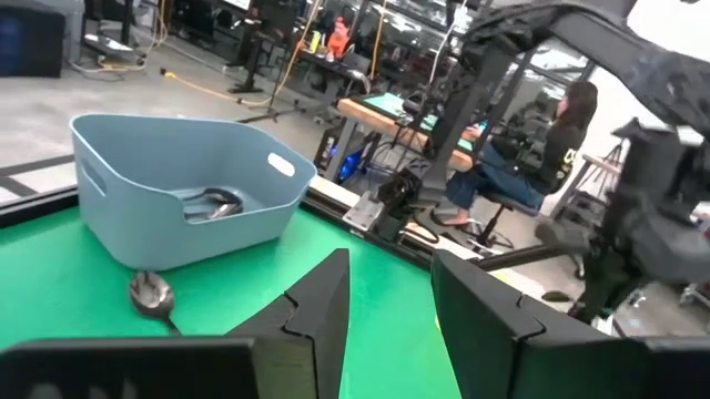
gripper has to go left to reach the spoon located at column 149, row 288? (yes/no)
yes
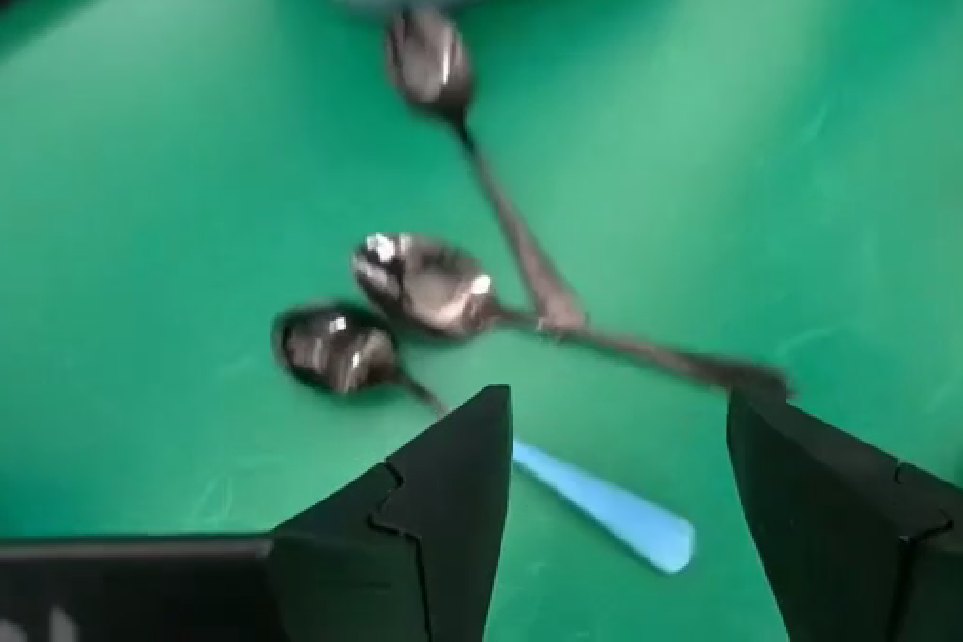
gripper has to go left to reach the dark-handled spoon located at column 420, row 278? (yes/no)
yes
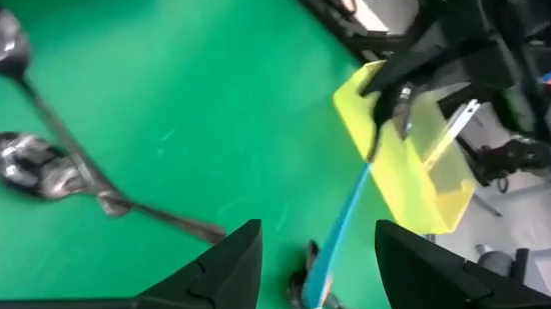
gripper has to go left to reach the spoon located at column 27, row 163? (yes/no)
yes
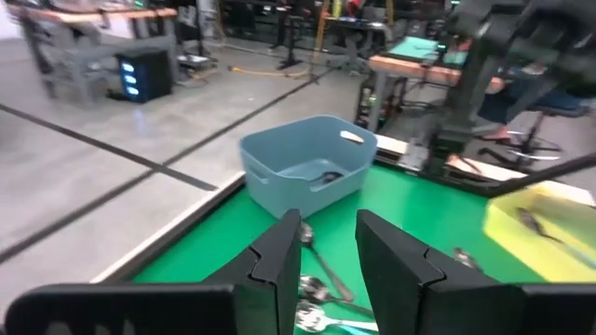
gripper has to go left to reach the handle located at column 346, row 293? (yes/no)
no
